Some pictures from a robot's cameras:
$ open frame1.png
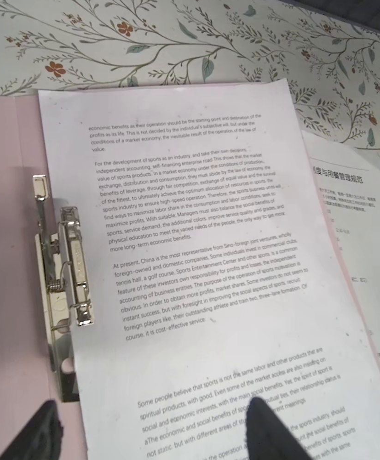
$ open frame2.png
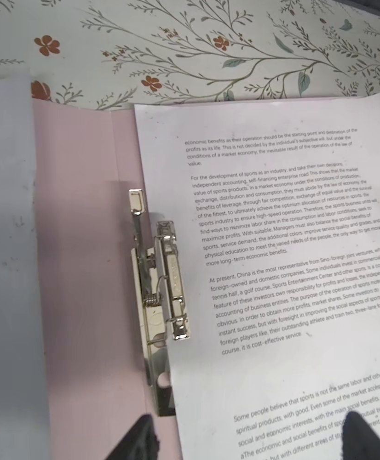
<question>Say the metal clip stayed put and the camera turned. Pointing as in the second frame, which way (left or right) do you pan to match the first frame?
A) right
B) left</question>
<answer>A) right</answer>
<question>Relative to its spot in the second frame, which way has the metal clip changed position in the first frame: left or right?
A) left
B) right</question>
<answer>A) left</answer>
